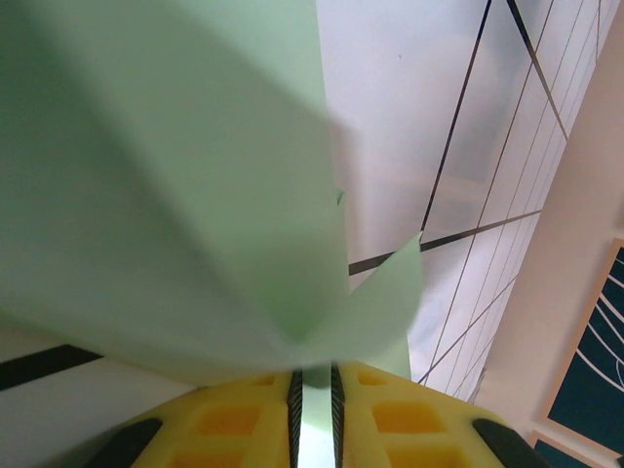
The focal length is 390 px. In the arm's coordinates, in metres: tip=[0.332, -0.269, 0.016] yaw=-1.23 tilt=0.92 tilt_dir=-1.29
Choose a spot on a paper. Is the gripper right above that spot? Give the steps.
Paper: at (175, 195)
Spot straight below the gripper: (288, 360)
Gap right in the image ≈ -0.022 m
Gap up in the image ≈ 0.052 m
Image right, in the arm's axes = (cos(yaw), sin(yaw)) = (cos(-1.23), sin(-1.23)) = (0.334, -0.942)
Image up, in the arm's axes = (-sin(yaw), cos(yaw)) = (0.942, 0.334)
Move = gap right · image right + gap up · image up = -0.022 · (0.334, -0.942) + 0.052 · (0.942, 0.334) = (0.042, 0.038) m
New position = tip + move = (0.332, -0.269) + (0.042, 0.038) = (0.374, -0.231) m
Distance to move = √(0.042² + 0.038²) = 0.057 m
Lined up (within 0.02 m)? 0.057 ≥ 0.02, so no
